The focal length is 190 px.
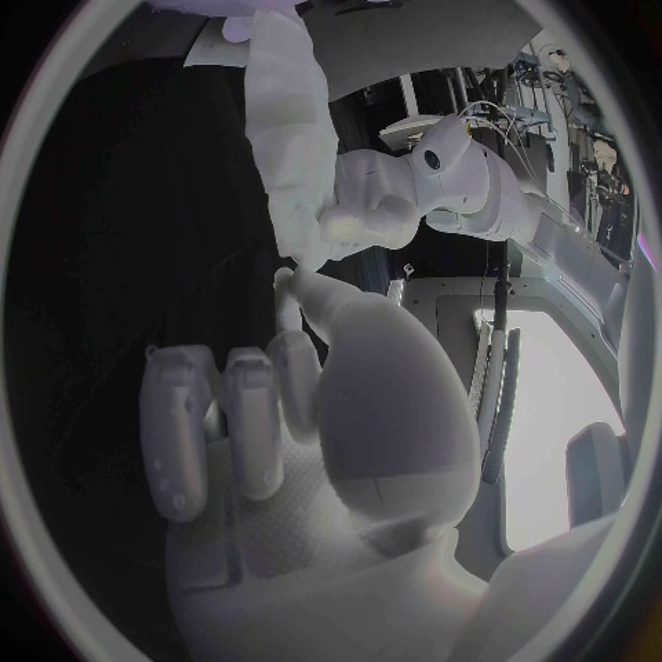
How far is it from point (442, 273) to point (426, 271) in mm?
244

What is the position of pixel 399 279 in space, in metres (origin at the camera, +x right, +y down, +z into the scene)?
(1.214, -0.681, 2.882)

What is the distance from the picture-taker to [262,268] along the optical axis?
26.45 inches

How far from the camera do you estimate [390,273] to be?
9.353 feet

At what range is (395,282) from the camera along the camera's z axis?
111.88 inches

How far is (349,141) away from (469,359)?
1986 mm

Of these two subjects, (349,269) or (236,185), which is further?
(349,269)

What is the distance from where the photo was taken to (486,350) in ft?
1.432

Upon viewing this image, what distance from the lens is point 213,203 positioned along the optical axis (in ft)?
1.516

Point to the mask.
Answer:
[283, 124]

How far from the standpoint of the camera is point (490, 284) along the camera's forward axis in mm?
1963

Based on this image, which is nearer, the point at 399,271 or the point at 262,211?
the point at 262,211

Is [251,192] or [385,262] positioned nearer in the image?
[251,192]

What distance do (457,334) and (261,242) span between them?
81.11 inches

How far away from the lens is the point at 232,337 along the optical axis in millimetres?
563

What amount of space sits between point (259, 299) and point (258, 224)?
0.235m

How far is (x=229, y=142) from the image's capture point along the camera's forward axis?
46.7 centimetres

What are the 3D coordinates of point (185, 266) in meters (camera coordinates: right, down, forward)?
(-0.387, -0.141, 0.414)
